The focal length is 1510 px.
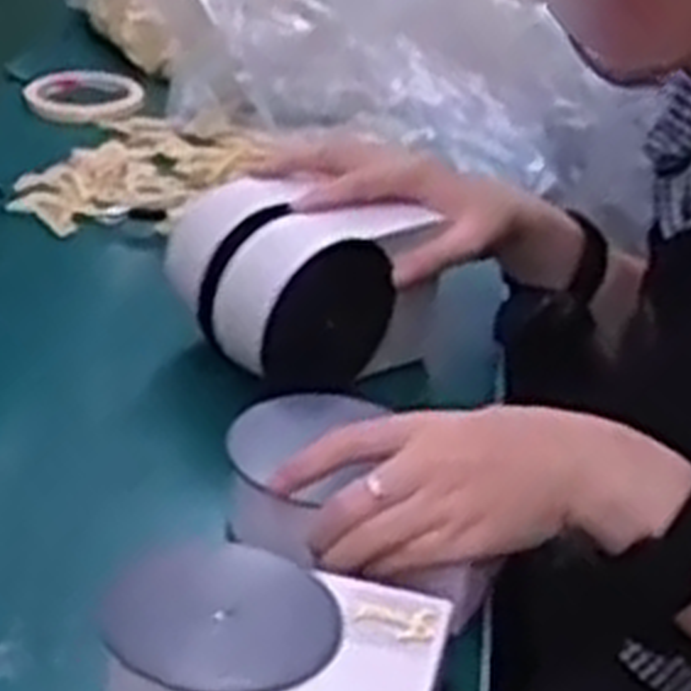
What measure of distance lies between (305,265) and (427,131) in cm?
34.4

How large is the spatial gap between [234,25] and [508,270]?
0.327m

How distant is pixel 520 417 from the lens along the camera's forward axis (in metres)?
0.682

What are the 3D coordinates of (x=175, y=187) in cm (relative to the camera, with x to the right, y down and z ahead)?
(-12.3, -11.4, 108.9)

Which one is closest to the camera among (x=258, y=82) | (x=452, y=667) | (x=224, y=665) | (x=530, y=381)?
(x=224, y=665)

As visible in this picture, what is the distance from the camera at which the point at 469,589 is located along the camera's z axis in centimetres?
66.8

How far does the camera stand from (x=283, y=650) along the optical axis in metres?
0.600

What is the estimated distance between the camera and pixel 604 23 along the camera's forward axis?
776 mm

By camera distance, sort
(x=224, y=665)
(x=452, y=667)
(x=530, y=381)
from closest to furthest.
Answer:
1. (x=224, y=665)
2. (x=452, y=667)
3. (x=530, y=381)

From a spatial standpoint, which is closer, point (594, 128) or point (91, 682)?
point (91, 682)

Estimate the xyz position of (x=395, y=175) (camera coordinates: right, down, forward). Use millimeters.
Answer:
(27, -94, 842)

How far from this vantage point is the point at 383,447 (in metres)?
0.673

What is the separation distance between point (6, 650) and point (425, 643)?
181 mm

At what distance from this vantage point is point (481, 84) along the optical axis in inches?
47.47

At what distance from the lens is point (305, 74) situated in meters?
1.209

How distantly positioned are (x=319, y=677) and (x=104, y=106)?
0.721 metres

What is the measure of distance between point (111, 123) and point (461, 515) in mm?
649

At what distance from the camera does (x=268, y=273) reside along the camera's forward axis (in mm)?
821

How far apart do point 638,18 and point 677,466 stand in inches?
8.95

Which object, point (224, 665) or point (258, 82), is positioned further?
point (258, 82)

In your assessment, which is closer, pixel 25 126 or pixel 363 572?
pixel 363 572

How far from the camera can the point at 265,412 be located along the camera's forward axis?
72.2cm

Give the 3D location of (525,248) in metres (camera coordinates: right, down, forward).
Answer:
(0.109, -0.059, 0.939)
